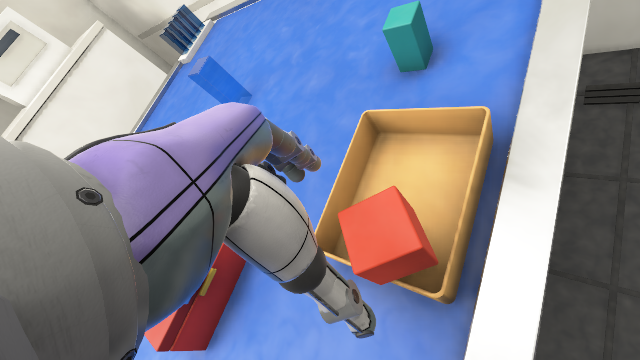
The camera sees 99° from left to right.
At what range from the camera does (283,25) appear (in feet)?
2.178

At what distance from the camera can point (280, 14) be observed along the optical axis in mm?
703

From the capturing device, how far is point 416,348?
0.760 ft

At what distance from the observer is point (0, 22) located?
1478 mm

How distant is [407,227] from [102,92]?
2.183m

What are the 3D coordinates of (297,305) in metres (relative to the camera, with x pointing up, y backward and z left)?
(-0.143, -0.310, 0.026)

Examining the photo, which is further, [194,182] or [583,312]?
[583,312]

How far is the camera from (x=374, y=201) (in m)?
0.201

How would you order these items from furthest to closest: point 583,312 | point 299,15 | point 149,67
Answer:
point 149,67
point 583,312
point 299,15

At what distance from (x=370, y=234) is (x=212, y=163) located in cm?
13.8

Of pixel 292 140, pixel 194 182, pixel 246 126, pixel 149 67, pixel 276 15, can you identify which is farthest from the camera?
pixel 149 67

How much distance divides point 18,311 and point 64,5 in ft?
10.027

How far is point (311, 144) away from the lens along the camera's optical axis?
0.418 m

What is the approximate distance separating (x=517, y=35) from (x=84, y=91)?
85.22 inches

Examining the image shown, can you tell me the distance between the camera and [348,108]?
409 millimetres

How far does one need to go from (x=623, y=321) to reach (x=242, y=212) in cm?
114.7

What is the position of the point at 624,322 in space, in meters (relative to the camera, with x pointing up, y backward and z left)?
(-0.390, -0.747, -0.834)

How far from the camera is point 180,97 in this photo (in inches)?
32.90

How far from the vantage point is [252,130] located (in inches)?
4.41

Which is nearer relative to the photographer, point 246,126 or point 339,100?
point 246,126

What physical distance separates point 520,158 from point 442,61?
6.95 inches

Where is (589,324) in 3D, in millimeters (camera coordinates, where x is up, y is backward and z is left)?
(-413, -779, -770)

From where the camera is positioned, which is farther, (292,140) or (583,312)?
(583,312)
